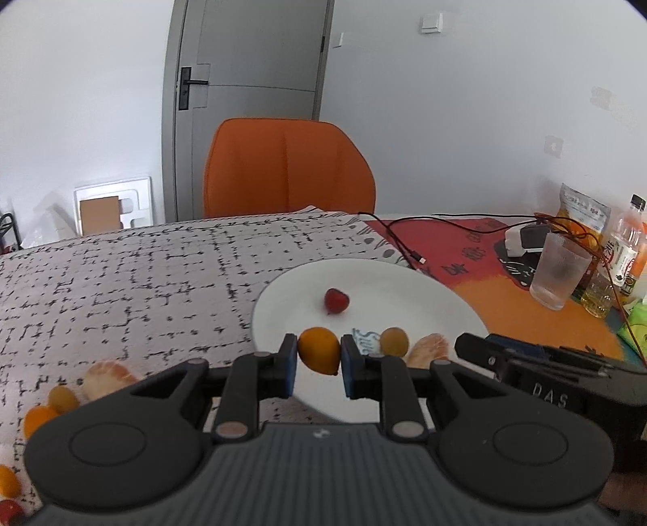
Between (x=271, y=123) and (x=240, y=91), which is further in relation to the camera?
(x=240, y=91)

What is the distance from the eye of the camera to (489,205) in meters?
0.778

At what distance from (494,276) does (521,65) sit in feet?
2.107

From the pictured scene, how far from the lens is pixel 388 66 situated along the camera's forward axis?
1.023 metres

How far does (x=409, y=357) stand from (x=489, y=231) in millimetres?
509

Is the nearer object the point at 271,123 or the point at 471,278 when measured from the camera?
the point at 471,278

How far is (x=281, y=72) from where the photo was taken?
137.8 cm

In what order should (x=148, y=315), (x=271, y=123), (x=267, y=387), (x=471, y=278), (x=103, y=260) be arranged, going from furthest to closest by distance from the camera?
(x=271, y=123) > (x=471, y=278) > (x=103, y=260) > (x=148, y=315) > (x=267, y=387)

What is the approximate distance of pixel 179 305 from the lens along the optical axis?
0.271 meters

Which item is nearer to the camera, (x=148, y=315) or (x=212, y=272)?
(x=148, y=315)

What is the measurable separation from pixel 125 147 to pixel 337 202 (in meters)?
1.219

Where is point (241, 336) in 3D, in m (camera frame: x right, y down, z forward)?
(-0.071, 0.058, 0.254)

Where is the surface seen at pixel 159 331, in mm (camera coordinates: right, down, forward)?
(-145, 54, 238)

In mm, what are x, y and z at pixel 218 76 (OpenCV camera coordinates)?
(-528, -1001, 1250)

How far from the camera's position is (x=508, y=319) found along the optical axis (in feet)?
1.100

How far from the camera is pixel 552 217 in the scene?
49.6 centimetres

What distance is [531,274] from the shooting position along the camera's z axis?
0.460 m

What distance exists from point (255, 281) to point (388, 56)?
119.1 centimetres

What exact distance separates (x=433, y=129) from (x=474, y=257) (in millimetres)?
647

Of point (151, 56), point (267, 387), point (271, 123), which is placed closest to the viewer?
point (267, 387)

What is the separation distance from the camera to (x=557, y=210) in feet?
1.893

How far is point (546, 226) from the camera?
470 millimetres

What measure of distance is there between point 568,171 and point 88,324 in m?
0.932
